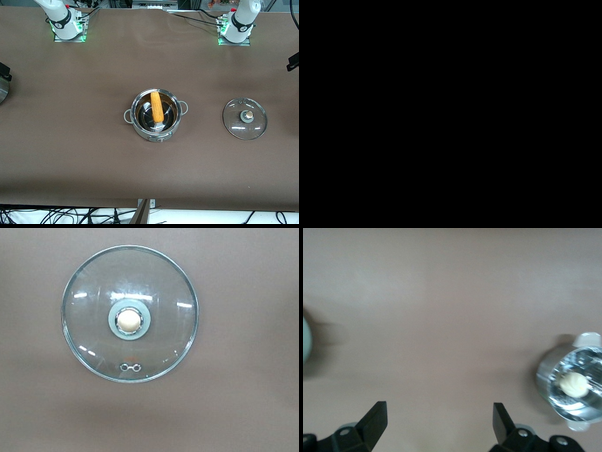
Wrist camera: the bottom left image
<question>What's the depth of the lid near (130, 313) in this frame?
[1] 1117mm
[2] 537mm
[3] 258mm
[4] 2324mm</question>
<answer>[2]</answer>
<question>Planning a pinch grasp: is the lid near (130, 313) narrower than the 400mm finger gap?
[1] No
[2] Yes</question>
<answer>[2]</answer>
